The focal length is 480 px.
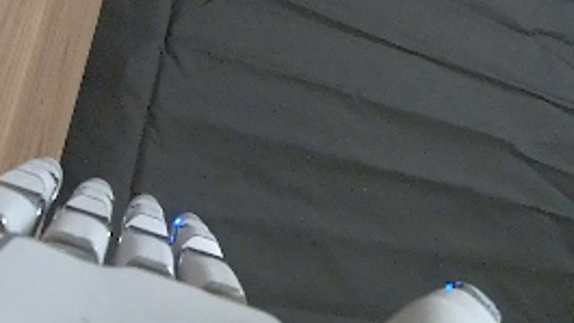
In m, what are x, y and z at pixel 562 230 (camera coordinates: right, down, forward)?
(0.437, 0.102, 0.831)

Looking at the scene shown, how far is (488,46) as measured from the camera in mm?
781

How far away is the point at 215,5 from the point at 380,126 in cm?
28.5

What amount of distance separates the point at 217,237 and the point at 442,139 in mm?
369

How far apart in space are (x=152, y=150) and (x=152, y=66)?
10.0cm

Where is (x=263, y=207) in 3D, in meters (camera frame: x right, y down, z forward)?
(-0.036, 0.056, 0.650)

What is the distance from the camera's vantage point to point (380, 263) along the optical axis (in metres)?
0.716

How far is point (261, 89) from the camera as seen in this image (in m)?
0.649

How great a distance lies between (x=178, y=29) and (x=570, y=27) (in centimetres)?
64.0

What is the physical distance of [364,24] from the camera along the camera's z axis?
0.707 meters

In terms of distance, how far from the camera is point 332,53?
27.10 inches

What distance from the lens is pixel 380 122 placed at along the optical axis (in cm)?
71.5

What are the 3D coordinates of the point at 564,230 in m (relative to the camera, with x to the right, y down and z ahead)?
(0.442, 0.103, 0.833)

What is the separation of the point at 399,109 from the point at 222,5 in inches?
11.61

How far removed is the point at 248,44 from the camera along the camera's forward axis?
642mm

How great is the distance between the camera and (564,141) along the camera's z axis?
2.720ft

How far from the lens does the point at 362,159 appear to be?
2.313 ft
